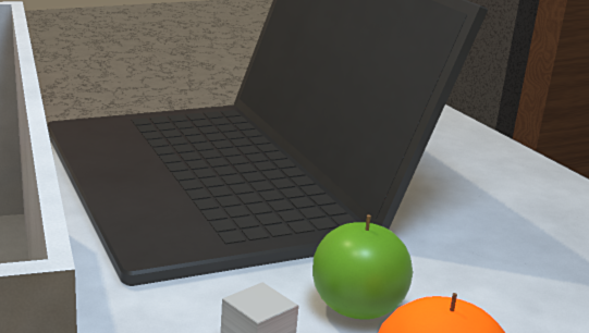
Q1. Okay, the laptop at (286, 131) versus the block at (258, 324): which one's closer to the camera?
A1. the block

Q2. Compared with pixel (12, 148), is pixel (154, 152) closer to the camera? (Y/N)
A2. N

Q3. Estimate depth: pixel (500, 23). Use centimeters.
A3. 198.2 cm

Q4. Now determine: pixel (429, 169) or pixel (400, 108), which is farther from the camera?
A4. pixel (429, 169)

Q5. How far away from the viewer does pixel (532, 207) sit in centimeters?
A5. 74.9 cm

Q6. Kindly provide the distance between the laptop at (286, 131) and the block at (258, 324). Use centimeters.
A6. 32.6 cm

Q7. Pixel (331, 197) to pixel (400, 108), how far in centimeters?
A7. 9.8 cm

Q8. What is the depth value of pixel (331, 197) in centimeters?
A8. 70.8 cm

